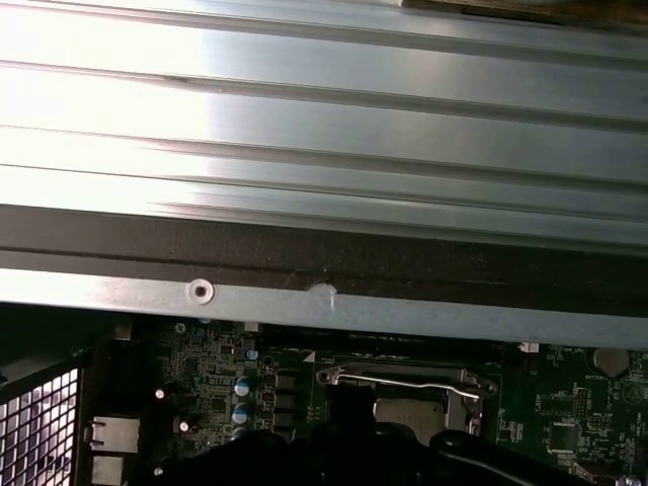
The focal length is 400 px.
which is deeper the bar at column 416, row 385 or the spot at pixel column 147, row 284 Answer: It would be the bar at column 416, row 385.
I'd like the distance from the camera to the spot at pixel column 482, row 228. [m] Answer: I'd estimate 0.26 m.
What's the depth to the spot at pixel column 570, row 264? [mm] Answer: Depth: 76 mm.
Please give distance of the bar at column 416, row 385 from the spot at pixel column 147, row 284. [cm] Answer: Roughly 18 cm.
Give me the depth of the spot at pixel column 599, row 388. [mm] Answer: The depth is 229 mm.
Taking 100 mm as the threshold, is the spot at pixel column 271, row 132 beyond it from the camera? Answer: Yes.
